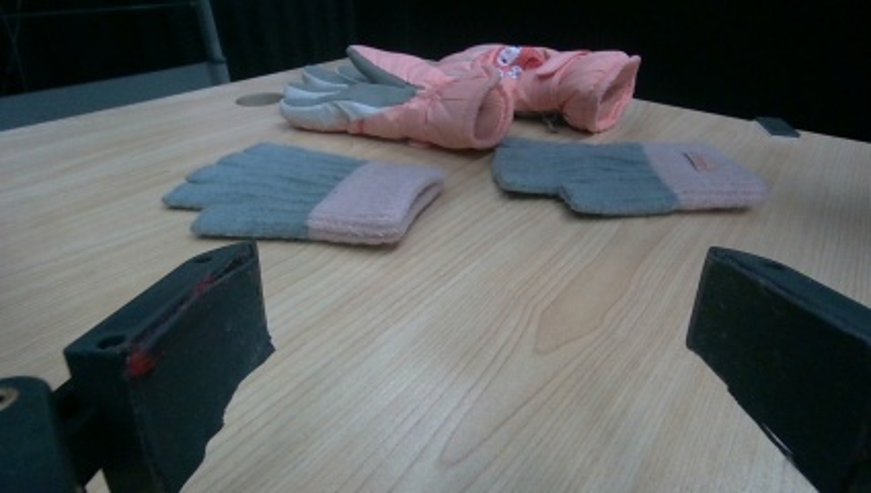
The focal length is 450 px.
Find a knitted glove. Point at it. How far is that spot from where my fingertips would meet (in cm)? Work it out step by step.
Where the fingertips would meet: at (473, 276), depth ≈ 11.4 cm
Knitted glove: at (629, 179), depth ≈ 27.8 cm
Forward = object depth - fingertip depth = 27.8 - 11.4 = 16.4 cm
Right of the fingertips ≈ 11.2 cm
Down from the fingertips ≈ -5.0 cm
Total distance = √(forward² + right² + down²) = √(16.4² + 11.2² + (-5.0)²) = 20.5 cm
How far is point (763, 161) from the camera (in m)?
0.335
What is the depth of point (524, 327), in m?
0.186
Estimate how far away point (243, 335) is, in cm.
8.5
